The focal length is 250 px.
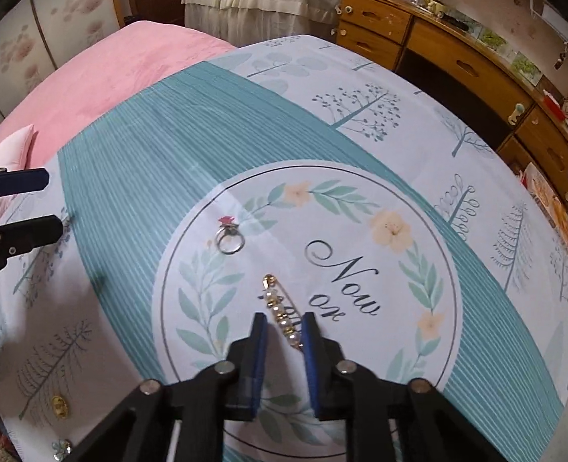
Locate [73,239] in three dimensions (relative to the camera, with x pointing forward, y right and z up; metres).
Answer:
(0.146, -0.173, -0.002)

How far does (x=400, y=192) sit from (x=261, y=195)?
10.6 centimetres

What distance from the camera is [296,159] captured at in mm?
182

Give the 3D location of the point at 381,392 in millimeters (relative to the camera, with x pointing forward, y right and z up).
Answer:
(59, 30, -49)

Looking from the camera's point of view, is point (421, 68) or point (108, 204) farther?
point (421, 68)

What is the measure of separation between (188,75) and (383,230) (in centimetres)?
29.3

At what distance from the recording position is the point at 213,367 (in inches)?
2.87

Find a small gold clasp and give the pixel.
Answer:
(58,401)

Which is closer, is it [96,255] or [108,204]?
[96,255]

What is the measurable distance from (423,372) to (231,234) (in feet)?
0.49

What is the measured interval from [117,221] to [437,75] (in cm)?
101.1

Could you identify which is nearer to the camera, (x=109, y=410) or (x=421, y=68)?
(x=109, y=410)

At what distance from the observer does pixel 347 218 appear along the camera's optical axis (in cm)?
16.0

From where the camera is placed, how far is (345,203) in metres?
0.17

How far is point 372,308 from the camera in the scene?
13.4 centimetres

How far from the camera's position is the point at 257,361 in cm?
8.1

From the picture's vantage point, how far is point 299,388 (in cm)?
11.2

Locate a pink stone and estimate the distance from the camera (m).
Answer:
(229, 237), 0.151 m

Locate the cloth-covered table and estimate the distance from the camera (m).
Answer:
[483,321], 0.129 m

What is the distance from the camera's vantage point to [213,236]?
151 millimetres
